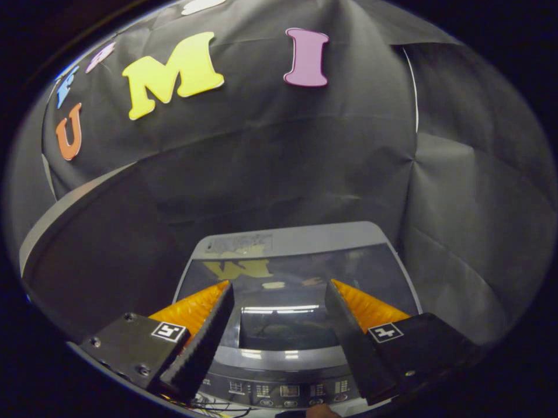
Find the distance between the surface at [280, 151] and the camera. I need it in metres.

0.628

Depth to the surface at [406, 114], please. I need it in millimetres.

412

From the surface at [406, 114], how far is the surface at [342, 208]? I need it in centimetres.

50.4

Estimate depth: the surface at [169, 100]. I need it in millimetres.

429

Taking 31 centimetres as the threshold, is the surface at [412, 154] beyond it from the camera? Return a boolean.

True

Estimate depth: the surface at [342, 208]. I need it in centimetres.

75.3

